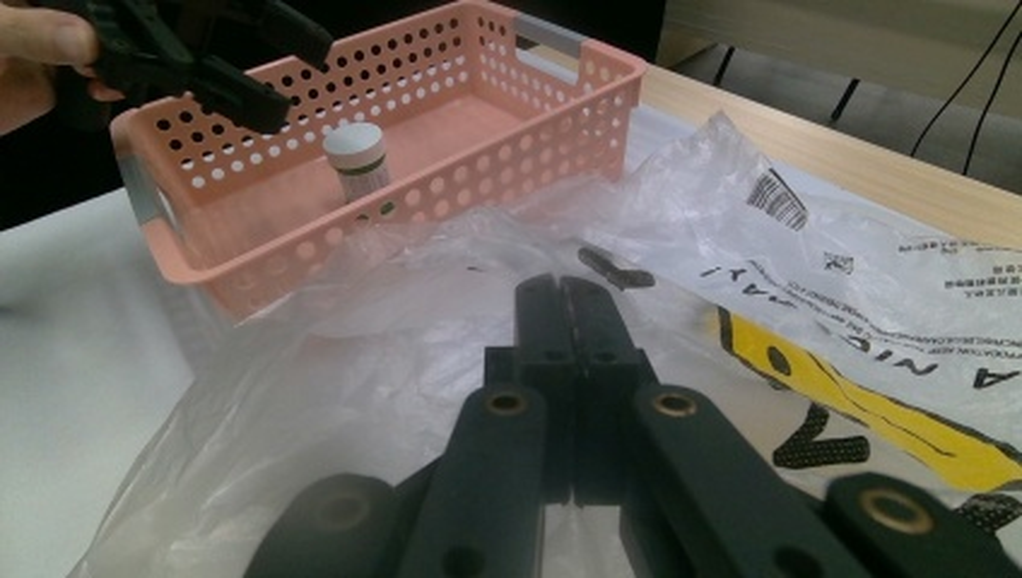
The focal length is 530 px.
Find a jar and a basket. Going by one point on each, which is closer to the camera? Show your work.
Jar: pixel (360, 157), depth ≈ 34.3 cm
Basket: pixel (398, 217), depth ≈ 27.5 cm
Depths: 27.5 < 34.3
Closer to the camera: basket
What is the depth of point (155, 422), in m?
0.276
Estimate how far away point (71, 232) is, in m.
0.415
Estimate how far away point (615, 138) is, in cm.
35.0
